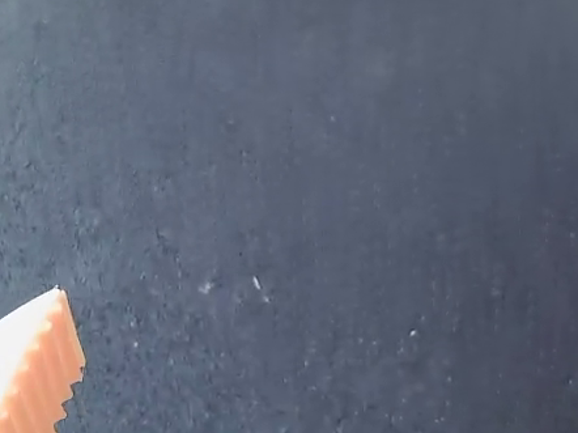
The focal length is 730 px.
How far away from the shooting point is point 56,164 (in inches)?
11.88

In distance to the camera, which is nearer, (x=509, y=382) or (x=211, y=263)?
(x=509, y=382)

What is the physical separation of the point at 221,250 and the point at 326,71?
9.1cm

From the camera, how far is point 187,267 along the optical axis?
0.920 ft

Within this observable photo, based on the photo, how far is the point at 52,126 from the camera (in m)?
0.309

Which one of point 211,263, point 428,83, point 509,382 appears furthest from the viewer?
point 428,83

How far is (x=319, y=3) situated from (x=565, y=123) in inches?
4.89

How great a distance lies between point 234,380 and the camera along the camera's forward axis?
263 millimetres

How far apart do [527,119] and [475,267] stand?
7.1 centimetres

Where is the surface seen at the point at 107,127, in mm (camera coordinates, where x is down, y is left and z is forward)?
(-38, 80, 306)

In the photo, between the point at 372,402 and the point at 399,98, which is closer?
the point at 372,402

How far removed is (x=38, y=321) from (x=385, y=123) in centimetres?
20.5

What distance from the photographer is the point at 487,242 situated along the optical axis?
10.81 inches

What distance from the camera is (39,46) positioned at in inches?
12.88

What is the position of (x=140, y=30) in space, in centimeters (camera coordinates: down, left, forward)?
(-8.6, 7.1, 32.4)

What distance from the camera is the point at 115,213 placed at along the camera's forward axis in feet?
0.954

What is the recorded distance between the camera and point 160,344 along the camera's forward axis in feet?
0.885

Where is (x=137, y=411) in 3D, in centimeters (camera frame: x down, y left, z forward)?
(7.4, 5.9, 26.1)

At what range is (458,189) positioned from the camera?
283 millimetres

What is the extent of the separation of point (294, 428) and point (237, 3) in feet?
0.631

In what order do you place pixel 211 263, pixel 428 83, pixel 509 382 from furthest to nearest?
pixel 428 83 → pixel 211 263 → pixel 509 382

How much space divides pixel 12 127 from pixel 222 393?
157 mm

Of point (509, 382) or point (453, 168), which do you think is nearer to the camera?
point (509, 382)
